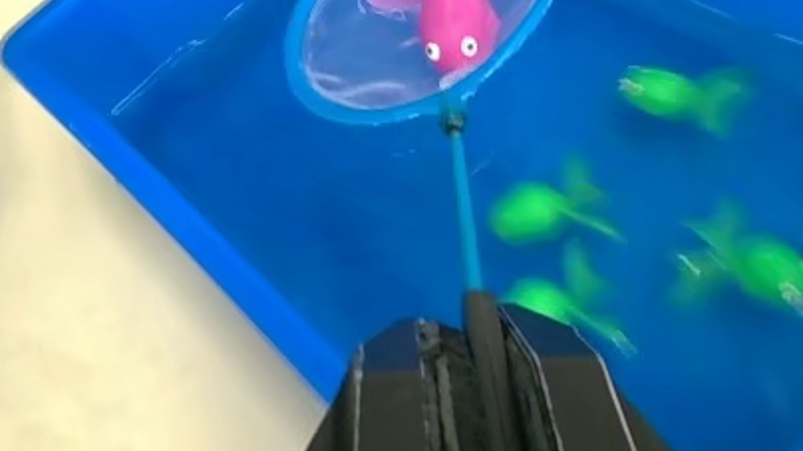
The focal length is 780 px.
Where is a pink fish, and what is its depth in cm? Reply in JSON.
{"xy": [458, 24], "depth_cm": 18.6}
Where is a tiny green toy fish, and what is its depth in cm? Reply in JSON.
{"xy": [533, 213], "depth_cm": 24.0}
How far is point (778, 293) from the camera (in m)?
0.215
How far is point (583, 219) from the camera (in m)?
0.241
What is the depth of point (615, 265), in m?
0.231
